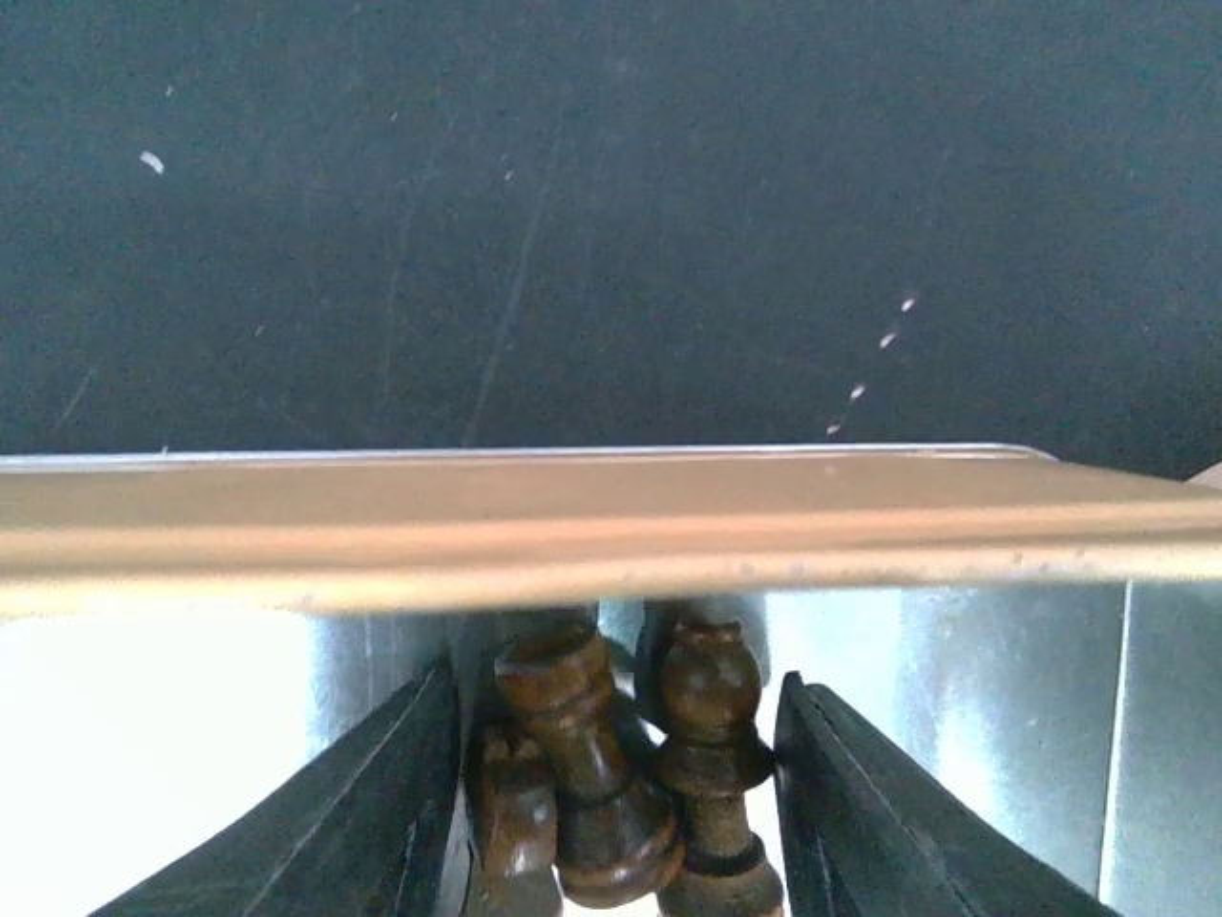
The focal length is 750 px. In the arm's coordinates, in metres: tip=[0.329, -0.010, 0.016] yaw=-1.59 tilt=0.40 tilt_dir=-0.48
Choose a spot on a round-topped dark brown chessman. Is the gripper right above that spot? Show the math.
Round-topped dark brown chessman: pixel (715, 755)
Where the gripper would land: (619, 721)
Gap right in the image ≈ 0.011 m
Gap up in the image ≈ -0.002 m
Image right, in the arm's axes = (cos(yaw), sin(yaw)) = (cos(-1.59), sin(-1.59)) = (-0.019, -1.000)
Image up, in the arm's axes = (-sin(yaw), cos(yaw)) = (1.000, -0.019)
Move = gap right * image right + gap up * image up = 0.011 * (-0.019, -1.000) + (-0.002) * (1.000, -0.019) = (-0.002, -0.011) m
Goal = tip + move = (0.329, -0.010) + (-0.002, -0.011) = (0.327, -0.021) m
Length of the move = sqrt((-0.002)^2 + (-0.011)^2) = 0.011 m
Lined up (within 0.02 m)? 0.011 < 0.02, so yes
